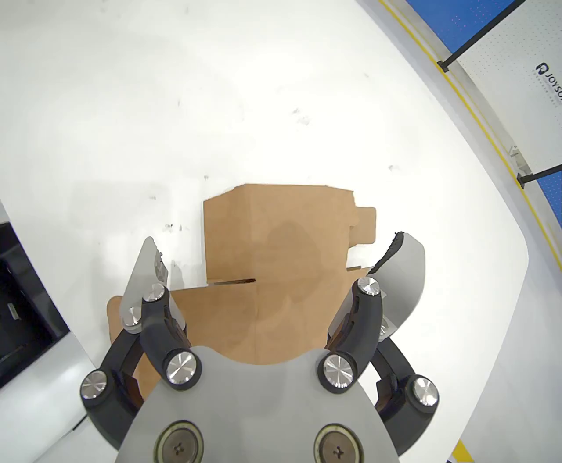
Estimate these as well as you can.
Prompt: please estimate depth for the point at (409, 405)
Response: About 60 mm

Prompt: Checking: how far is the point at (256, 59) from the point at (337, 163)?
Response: About 155 mm

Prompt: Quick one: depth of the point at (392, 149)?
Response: About 286 mm

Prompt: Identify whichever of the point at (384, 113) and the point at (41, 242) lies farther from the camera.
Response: The point at (384, 113)

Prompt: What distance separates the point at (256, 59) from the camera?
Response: About 240 mm

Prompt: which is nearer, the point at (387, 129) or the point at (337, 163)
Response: The point at (337, 163)

